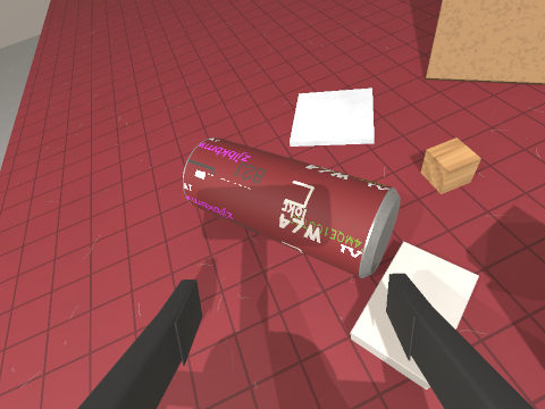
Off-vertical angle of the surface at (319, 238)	30 degrees
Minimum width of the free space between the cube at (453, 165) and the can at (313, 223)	42 millimeters
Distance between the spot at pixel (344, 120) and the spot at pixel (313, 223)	139 millimeters
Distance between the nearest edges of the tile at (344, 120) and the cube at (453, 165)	46 millimeters
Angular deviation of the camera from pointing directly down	39 degrees
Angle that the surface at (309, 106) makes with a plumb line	90 degrees
